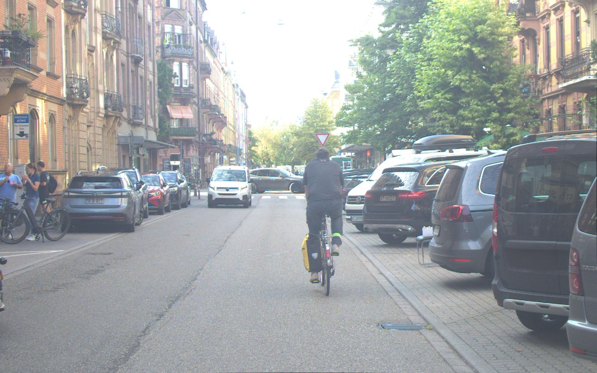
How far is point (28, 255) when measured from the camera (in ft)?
62.0

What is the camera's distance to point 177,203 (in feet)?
130

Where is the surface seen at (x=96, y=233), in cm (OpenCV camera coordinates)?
(-485, 122, 2585)

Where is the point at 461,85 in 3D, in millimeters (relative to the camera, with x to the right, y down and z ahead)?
(6912, -4068, 44697)

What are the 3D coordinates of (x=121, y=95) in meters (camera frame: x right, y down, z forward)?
(-8.00, -3.96, 48.77)

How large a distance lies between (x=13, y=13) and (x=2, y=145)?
13.4ft

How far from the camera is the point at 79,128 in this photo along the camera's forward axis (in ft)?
137

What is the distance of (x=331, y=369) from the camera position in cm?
836

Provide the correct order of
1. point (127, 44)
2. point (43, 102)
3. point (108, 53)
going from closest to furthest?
point (43, 102), point (108, 53), point (127, 44)

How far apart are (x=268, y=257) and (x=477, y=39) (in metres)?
25.7

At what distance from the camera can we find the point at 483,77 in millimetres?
42674

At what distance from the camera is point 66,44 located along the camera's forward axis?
3918 cm

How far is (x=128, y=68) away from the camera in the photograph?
53226 mm

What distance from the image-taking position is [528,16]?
49113mm

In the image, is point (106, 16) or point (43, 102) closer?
point (43, 102)

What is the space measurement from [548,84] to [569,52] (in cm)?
342

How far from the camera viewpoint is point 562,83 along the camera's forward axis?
4621 centimetres

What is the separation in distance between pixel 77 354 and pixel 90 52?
35618mm

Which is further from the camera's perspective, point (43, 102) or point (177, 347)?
point (43, 102)

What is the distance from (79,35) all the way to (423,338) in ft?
111

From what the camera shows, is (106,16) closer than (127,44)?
Yes

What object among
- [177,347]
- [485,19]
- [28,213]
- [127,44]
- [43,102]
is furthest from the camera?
[127,44]

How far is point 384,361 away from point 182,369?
1.71 metres
